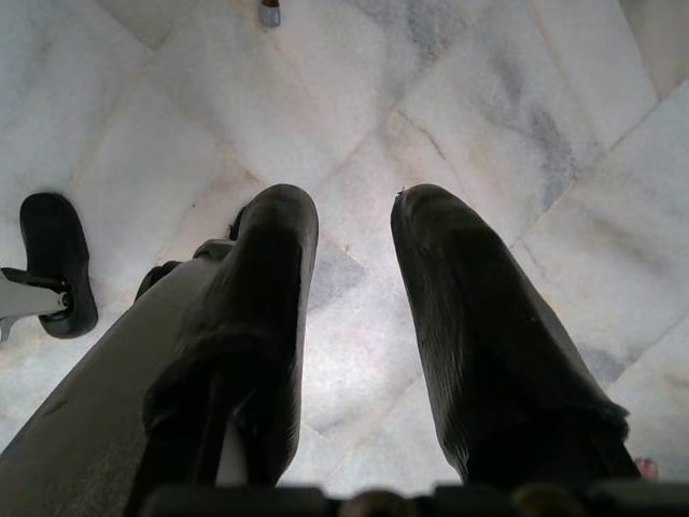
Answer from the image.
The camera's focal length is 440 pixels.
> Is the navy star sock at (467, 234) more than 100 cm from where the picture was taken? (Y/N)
I can't tell, because I don't see any navy star sock.
> In three-dimensional space, how far apart are the spot at pixel (359, 278) and the pale tiled floor at (518, 117), in cm?
~34.2 cm
